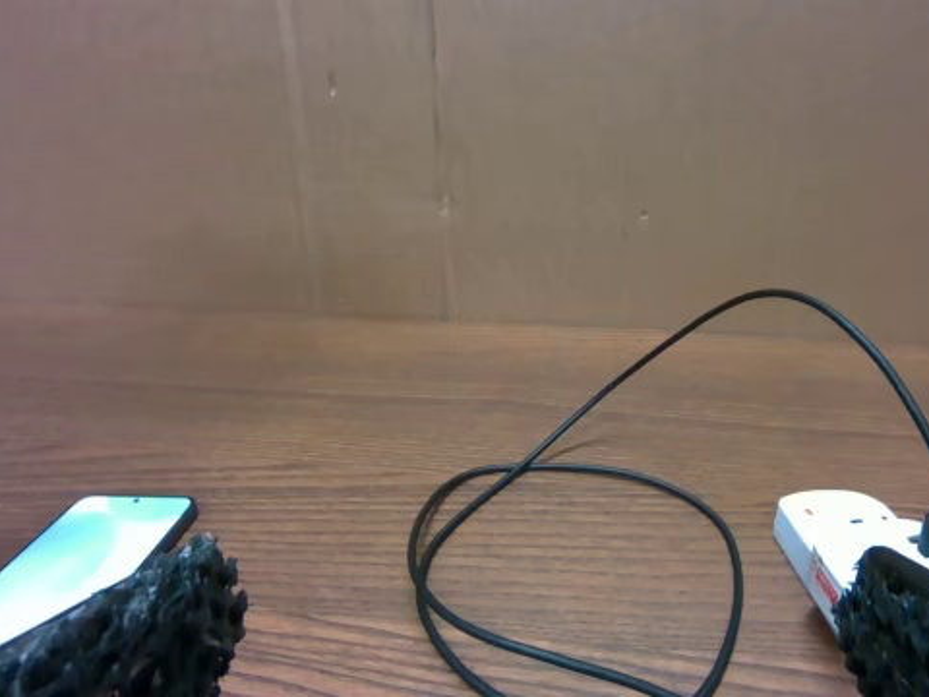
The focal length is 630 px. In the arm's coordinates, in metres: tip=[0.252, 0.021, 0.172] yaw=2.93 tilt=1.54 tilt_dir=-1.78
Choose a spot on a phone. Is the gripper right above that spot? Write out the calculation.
Phone: at (97, 543)
Spot straight below the gripper: below the picture
Error right in the picture ≈ -0.251 m
Error up in the picture ≈ 0.188 m
Picture right, in the arm's axes = (cos(yaw), sin(yaw)) = (cos(2.93), sin(2.93)) = (-0.978, 0.210)
Picture up, in the arm's axes = (-sin(yaw), cos(yaw)) = (-0.210, -0.978)
Move = error right × picture right + error up × picture up = -0.251 × (-0.978, 0.210) + 0.188 × (-0.210, -0.978) = (0.206, -0.237) m
Target = tip + move = (0.252, 0.021) + (0.206, -0.237) = (0.458, -0.216) m
Distance to move = √(0.206² + (-0.237)²) = 0.314 m
Lined up (within 0.02 m)? 0.314 ≥ 0.02, so no
